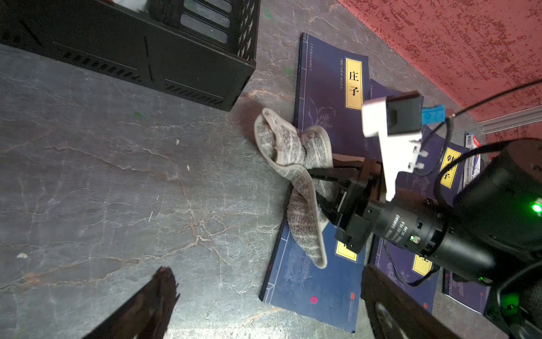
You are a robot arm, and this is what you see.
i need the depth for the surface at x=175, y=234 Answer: 19.6 cm
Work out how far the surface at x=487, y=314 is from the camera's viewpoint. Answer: 17.5 cm
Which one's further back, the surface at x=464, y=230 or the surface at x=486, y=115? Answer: the surface at x=486, y=115
